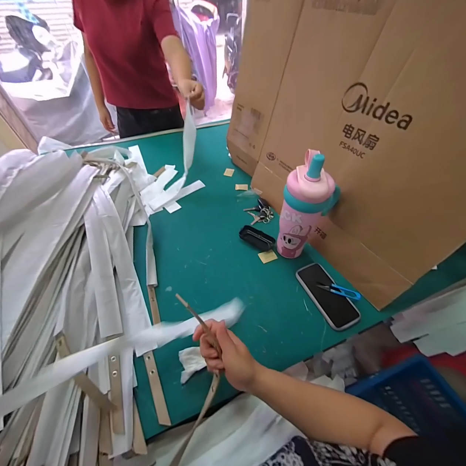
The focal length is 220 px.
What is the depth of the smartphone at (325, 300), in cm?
54.9
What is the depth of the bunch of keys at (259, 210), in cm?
75.3
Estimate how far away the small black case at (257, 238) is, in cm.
66.7
